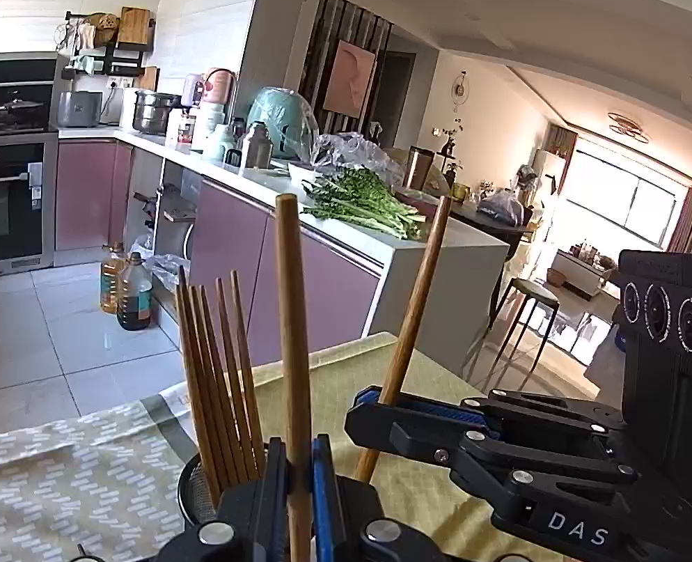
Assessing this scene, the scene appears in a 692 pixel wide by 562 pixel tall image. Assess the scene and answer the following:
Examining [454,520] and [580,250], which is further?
[580,250]

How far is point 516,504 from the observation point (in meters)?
0.108

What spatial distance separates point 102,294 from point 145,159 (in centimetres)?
65.9

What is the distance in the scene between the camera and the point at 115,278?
169.6 cm

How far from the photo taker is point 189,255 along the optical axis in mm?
1655

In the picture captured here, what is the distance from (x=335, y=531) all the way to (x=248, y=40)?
1.942 m

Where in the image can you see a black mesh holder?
(195, 487)

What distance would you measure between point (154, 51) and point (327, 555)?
115.79 inches

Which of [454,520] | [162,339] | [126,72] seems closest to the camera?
[454,520]

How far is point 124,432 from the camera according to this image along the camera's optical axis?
337 millimetres

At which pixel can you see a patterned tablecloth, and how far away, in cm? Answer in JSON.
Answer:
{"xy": [14, 517], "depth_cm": 21.0}

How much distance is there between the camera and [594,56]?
2974 mm

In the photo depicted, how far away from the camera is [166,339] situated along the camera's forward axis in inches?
67.64

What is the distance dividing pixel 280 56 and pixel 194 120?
49.0cm

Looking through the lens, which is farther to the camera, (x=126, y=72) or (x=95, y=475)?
(x=126, y=72)

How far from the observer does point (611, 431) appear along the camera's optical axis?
0.510 ft

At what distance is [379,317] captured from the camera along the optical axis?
902mm

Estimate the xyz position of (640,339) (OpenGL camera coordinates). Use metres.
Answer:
(0.128, -0.020, -0.152)

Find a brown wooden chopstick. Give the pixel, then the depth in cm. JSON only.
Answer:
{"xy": [294, 336], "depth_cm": 10.3}

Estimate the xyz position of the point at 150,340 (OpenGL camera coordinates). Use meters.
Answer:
(-0.830, -0.241, -1.676)
